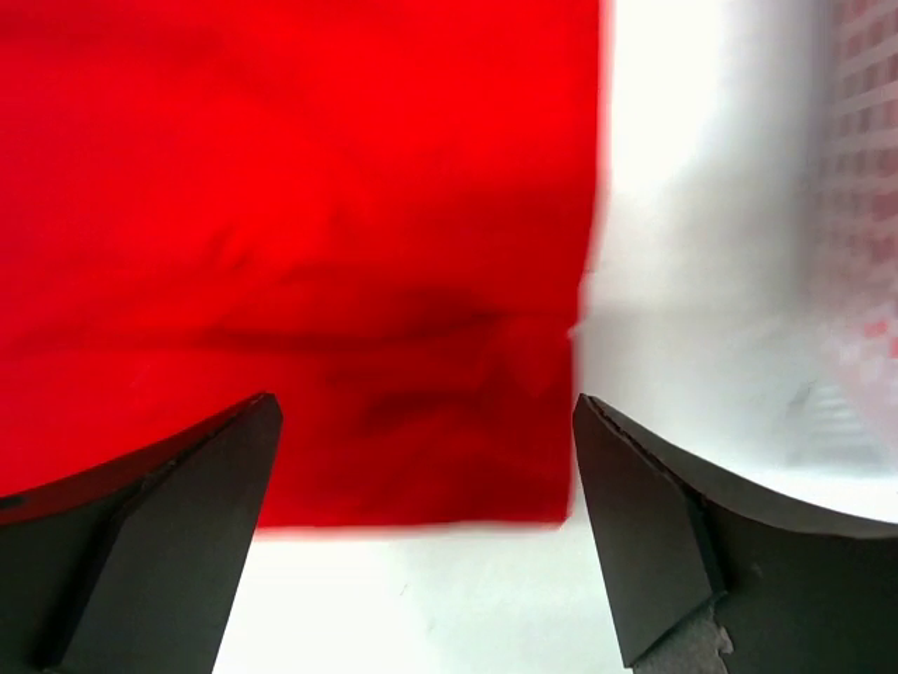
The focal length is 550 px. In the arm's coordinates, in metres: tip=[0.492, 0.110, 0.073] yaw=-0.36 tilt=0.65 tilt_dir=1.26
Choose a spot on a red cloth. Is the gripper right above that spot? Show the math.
Red cloth: pixel (316, 202)
Where the gripper would land: (437, 354)
Gap right in the image ≈ -0.042 m
Gap up in the image ≈ 0.054 m
Image right, in the arm's axes = (cos(yaw), sin(yaw)) = (cos(-0.36), sin(-0.36)) = (0.936, -0.352)
Image up, in the arm's axes = (-sin(yaw), cos(yaw)) = (0.352, 0.936)
Move = gap right × image right + gap up × image up = -0.042 × (0.936, -0.352) + 0.054 × (0.352, 0.936) = (-0.020, 0.065) m
Goal = tip + move = (0.492, 0.110) + (-0.020, 0.065) = (0.472, 0.175) m
Length of the move = √((-0.020)² + 0.065²) = 0.068 m
Lined up (within 0.02 m)? 0.068 ≥ 0.02, so no
